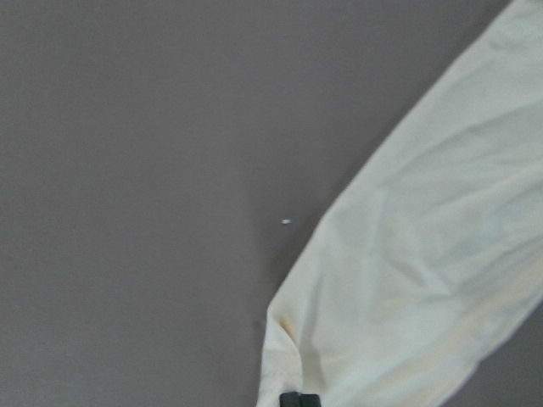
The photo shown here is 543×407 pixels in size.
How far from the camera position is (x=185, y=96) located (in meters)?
0.16

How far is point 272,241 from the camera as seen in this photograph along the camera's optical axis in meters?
0.17

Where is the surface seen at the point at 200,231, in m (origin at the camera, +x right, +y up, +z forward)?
(-0.030, -0.011, 0.166)

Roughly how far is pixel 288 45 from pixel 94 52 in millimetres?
78

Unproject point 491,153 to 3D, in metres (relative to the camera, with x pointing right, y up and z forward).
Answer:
(0.100, 0.024, 0.180)

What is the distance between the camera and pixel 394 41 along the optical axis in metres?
0.17

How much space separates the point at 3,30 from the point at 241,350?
160 millimetres

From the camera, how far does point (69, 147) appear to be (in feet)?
0.51

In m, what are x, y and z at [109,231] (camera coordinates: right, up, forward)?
(-0.066, -0.010, 0.161)

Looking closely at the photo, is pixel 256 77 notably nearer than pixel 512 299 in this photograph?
Yes

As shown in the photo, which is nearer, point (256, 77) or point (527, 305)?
point (256, 77)

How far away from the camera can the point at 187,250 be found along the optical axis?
0.17 m

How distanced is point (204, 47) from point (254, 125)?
0.04 meters

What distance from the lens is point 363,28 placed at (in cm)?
17.0

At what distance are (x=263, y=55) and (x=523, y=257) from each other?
0.15 m

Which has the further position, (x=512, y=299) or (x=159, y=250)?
(x=512, y=299)

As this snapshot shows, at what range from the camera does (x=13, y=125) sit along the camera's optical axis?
0.15 meters

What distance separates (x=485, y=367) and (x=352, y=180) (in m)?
0.11

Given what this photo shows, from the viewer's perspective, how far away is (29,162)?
15.5 centimetres

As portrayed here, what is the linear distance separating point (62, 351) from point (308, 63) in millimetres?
157

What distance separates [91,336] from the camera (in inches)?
6.38
